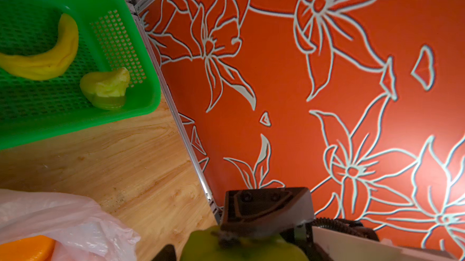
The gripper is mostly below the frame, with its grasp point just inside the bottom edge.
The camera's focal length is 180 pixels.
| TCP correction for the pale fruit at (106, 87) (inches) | 9.5 left, then 1.6 up |
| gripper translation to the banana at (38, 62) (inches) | 12.0 left, then 3.2 up, then 9.4 forward |
